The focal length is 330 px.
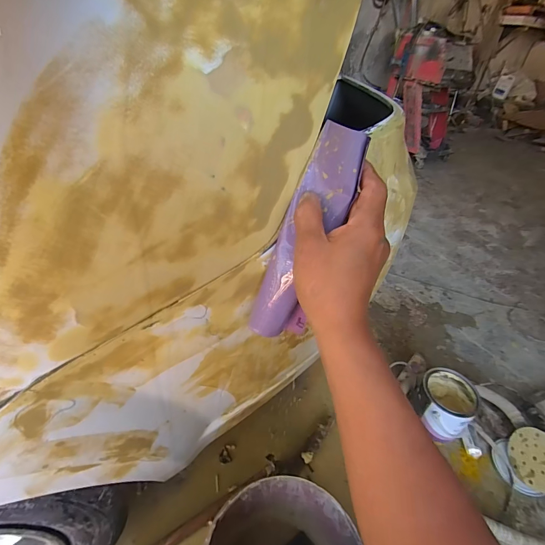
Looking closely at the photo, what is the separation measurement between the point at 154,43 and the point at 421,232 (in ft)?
6.422

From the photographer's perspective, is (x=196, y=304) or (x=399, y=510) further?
(x=196, y=304)

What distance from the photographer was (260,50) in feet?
0.800

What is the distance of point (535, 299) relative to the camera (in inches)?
60.85

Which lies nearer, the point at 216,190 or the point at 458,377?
the point at 216,190

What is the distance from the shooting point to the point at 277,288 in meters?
0.364

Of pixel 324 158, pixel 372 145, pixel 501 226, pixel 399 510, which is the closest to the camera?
pixel 399 510

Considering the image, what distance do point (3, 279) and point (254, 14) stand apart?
0.835 feet

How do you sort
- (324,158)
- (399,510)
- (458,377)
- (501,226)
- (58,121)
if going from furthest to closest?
(501,226)
(458,377)
(324,158)
(399,510)
(58,121)

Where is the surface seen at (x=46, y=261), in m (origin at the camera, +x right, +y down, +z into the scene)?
(-0.162, -0.008, 0.237)

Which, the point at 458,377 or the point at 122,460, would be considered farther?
the point at 458,377

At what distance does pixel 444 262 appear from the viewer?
1686mm

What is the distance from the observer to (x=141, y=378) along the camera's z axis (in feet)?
1.200

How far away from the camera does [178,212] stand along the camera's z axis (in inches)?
10.58

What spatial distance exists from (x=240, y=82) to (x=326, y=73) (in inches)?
3.44

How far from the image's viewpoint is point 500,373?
1171 millimetres

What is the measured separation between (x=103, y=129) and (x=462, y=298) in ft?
5.255

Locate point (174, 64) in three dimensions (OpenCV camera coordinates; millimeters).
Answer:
(-65, -137, 217)

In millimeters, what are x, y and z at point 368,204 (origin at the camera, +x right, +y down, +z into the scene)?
(83, -59, 284)

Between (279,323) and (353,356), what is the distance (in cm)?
11.7

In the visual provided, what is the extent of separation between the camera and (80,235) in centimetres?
23.8

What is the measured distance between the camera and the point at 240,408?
559 mm

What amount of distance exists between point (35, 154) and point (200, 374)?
302mm
